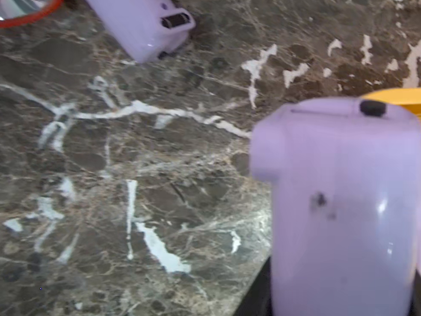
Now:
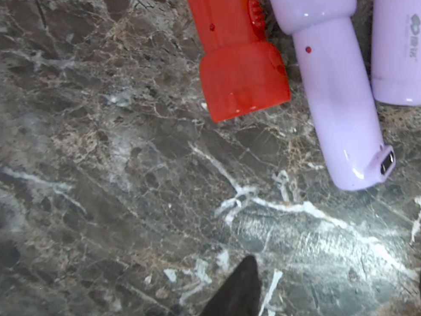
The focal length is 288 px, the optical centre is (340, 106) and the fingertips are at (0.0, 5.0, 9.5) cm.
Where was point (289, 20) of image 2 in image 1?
out of view
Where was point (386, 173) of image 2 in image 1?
[175, 29]
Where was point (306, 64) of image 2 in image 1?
out of view
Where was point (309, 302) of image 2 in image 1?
[175, 199]
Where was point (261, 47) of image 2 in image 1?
out of view
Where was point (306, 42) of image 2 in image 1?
out of view
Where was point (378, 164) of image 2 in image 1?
[160, 18]
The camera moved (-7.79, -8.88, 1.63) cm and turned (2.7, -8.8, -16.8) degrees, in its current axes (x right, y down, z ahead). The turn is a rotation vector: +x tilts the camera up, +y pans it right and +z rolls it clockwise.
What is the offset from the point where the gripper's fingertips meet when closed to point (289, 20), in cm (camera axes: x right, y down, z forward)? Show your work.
In image 1: out of view, so can't triangulate
Depth ~ 14.3 cm
Right of the camera ~ -2.5 cm
Down from the camera ~ -4.0 cm
Offset = (right, down, depth) - fingertips = (-2.5, -4.0, 14.3) - (0.0, 5.0, 9.5) = (-2.5, -9.0, 4.8) cm
Would the fingertips close on that exact spot? no
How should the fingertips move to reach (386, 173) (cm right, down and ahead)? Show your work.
In image 1: (175, 29)
Lens distortion: small
Without the rotation = (175, 29) rotated by (-2.7, 8.8, 16.8) degrees = (255, 13)
Disparity in y = 13 - 173 = -160 px
Pixels from centre = 13 - 106 = -93 px
Depth = (focal length * move down - pixels from centre * move ahead) / disparity = (288 * (-8.88) - (-93) * 1.63) / (-160) = (-2557.44 - (-151.59)) / (-160) = -2405.85 / (-160) = 15.0 cm
Right of the camera ~ 2.4 cm
Down from the camera ~ 3.3 cm
Offset = (right, down, depth) - fingertips = (2.4, 3.3, 15.0) - (0.0, 5.0, 9.5) = (2.4, -1.7, 5.5) cm
Would the fingertips close on that exact spot? no
